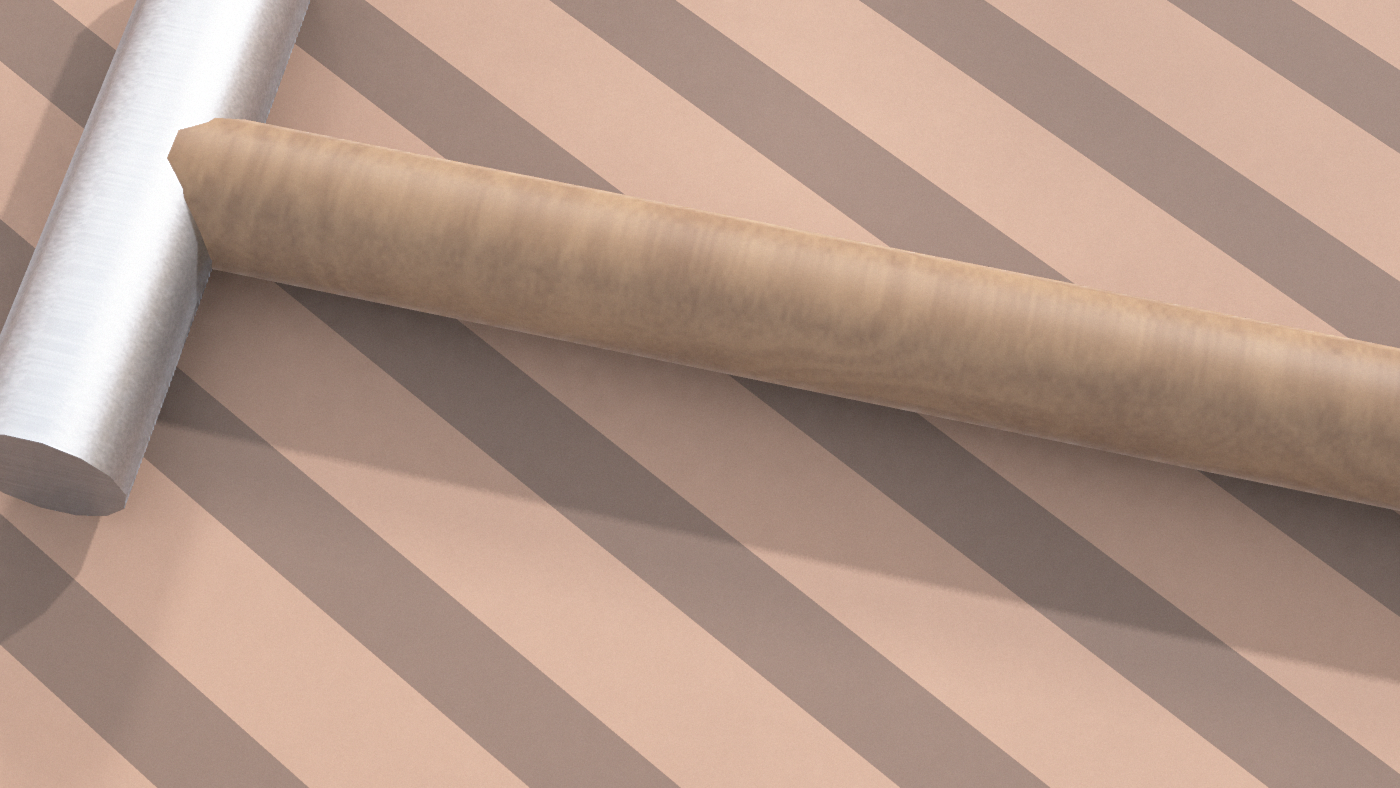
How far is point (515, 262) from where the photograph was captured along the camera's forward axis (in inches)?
14.61

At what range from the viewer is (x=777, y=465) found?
0.382m

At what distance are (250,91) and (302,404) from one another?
0.052 metres

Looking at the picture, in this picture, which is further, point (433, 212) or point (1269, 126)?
point (1269, 126)

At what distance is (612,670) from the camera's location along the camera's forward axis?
1.198 ft

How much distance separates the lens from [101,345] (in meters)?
0.361

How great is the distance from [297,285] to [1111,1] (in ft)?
0.504

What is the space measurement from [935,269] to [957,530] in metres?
0.042

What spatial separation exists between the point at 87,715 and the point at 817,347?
0.409ft

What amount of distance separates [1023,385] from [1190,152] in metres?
0.070

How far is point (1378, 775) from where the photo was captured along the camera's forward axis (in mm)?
359

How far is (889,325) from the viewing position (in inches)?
14.42

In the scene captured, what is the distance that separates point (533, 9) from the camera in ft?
1.384

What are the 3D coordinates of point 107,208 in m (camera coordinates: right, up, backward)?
(-0.092, 0.029, -0.371)

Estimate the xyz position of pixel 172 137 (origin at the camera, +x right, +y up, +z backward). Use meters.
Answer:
(-0.084, 0.041, -0.378)

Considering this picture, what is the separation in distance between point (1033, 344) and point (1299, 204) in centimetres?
7.0

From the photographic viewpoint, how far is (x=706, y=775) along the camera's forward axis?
35.8 cm

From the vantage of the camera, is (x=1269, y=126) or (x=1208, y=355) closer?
(x=1208, y=355)

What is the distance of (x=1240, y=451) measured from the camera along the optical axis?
365 millimetres

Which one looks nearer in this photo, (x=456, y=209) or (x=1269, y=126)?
(x=456, y=209)

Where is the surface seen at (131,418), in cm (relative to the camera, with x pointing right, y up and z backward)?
(-8.7, -0.4, -36.2)
